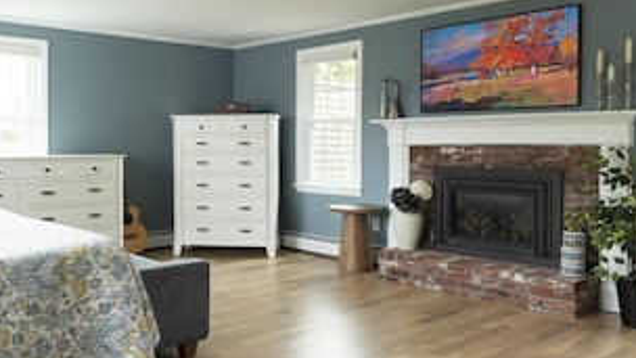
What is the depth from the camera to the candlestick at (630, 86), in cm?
421.1
